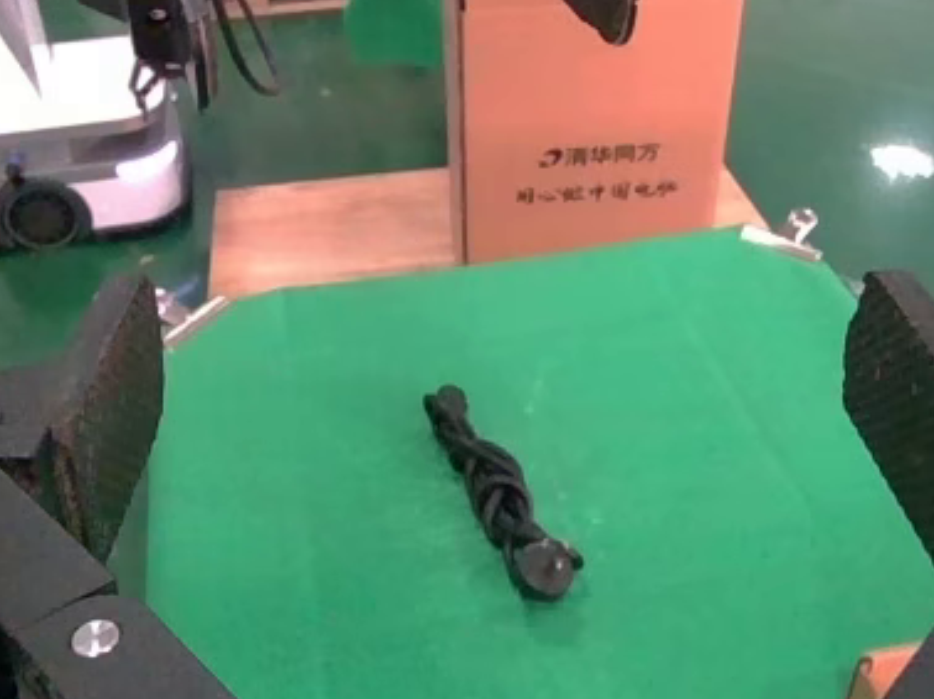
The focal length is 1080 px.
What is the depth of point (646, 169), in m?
1.640
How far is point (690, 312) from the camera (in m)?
0.879
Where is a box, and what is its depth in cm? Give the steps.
Position in the image: (584, 117)
Endpoints: (448, 56), (737, 44)
Size in pixels = √((737 − 448)² + (56 − 44)²) = 289 px
Actual size ≈ 41.1 cm
Distance = focal length × actual size / size in pixels = 1080 × 41.1 / 289 = 153.6 cm
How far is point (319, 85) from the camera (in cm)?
285.4
